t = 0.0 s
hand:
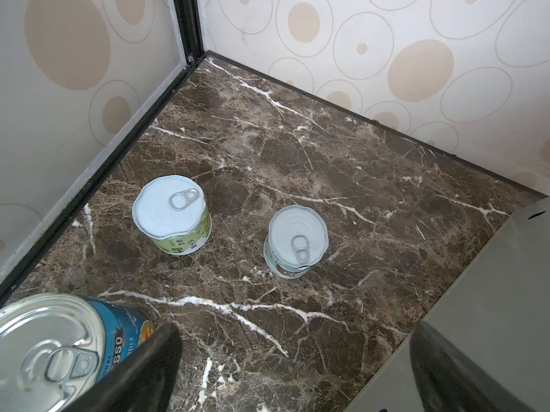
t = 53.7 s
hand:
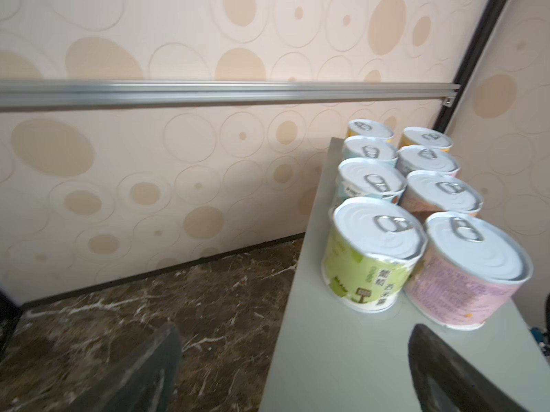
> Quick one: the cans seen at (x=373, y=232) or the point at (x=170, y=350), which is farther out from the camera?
the cans seen at (x=373, y=232)
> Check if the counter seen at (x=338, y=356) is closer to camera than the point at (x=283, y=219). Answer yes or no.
yes
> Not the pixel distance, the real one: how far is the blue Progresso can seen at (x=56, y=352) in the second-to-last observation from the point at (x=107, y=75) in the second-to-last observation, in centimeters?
about 35.1 centimetres
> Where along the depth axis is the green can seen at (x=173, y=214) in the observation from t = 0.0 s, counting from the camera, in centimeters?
about 27.0 centimetres
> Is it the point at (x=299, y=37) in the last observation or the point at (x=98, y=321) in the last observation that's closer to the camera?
the point at (x=299, y=37) in the last observation
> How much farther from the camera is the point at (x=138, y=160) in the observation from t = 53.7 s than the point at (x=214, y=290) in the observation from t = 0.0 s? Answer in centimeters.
20.4 centimetres
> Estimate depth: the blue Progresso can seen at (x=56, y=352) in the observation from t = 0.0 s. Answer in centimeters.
about 17.0 centimetres
